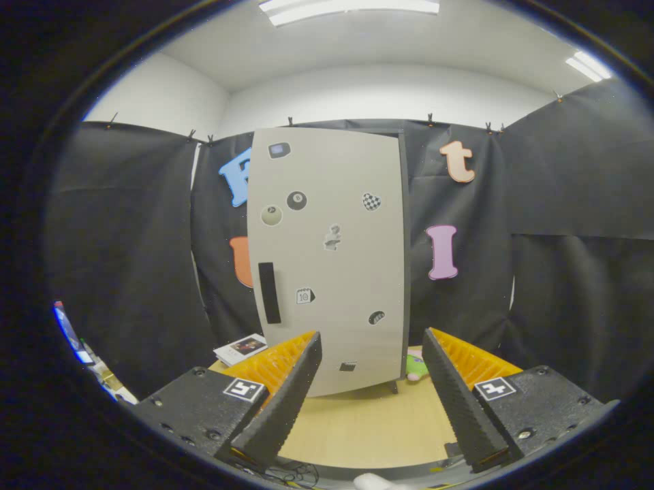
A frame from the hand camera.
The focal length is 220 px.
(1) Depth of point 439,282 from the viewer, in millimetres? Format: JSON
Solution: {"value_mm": 1021}
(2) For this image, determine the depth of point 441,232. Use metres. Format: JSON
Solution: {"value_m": 1.004}
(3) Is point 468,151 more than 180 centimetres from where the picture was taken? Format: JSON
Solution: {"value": false}
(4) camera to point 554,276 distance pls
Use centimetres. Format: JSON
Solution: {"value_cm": 59.7}
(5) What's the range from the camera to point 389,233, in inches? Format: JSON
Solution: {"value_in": 20.1}
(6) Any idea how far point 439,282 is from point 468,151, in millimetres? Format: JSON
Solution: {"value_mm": 856}
